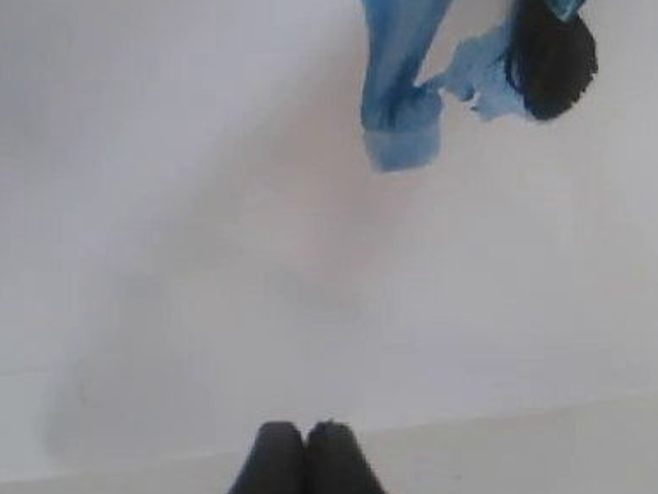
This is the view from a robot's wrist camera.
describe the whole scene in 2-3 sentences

A wrist camera looks at a mostly blank, pale surface with soft shadows across it. At the top right there are blue shapes and a dark, roundish patch, all a bit blurry. Two dark gripper tips poke in at the bottom edge.

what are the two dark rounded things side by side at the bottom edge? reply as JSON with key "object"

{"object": "gripper fingertips"}

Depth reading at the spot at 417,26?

about 17.7 cm

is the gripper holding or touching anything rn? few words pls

Nothing visible

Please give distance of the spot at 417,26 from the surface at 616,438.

about 9.6 cm

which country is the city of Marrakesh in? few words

Morocco

